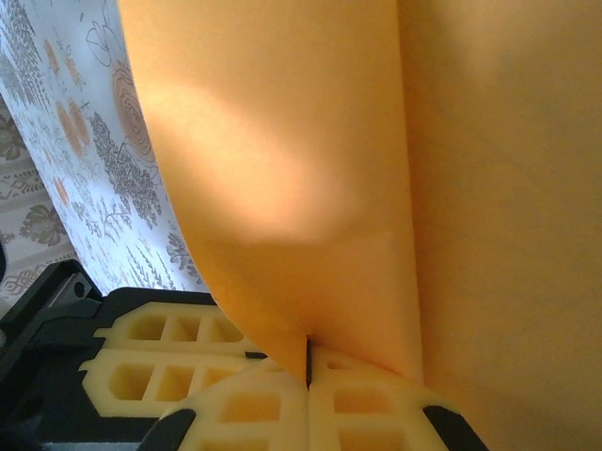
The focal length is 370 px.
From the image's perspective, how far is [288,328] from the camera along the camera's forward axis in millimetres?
79

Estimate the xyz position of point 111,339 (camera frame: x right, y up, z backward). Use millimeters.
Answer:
(-55, -33, -103)

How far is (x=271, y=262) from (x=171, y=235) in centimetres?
12.3

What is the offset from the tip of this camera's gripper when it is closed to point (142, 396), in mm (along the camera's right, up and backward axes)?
(-45, -11, -5)

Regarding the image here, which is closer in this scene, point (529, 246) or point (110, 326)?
point (529, 246)

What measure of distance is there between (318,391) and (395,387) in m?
0.015

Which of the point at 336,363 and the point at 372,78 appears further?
the point at 336,363

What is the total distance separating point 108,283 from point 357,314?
43.4 cm

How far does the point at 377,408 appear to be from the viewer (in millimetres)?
70

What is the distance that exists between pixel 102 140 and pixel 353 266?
19.3cm

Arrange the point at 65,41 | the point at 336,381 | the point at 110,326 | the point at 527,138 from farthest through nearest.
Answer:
the point at 65,41 > the point at 110,326 > the point at 336,381 > the point at 527,138

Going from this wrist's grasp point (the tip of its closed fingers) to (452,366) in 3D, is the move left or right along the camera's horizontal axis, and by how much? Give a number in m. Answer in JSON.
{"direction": "right", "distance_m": 0.029}

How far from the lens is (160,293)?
0.122 m

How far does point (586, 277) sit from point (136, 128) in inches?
6.35

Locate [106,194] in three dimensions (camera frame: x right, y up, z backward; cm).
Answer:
(-13.5, 2.1, -25.0)

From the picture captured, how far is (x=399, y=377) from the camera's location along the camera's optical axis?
73 millimetres

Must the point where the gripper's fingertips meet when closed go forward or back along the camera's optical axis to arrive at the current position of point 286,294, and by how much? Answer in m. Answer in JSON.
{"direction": "back", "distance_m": 0.021}

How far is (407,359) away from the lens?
0.237 feet

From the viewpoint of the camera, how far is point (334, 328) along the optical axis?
0.075 meters

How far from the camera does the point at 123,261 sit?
0.987 ft

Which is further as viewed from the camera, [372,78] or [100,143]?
[100,143]

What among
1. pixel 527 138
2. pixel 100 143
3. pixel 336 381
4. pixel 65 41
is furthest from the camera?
pixel 100 143

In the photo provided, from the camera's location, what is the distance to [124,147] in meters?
0.180

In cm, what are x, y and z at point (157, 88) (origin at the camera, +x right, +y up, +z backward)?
(-2.3, 2.2, -5.8)

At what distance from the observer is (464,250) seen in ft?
0.203

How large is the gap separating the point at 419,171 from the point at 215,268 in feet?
0.138

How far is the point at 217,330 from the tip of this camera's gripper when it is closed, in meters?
0.034
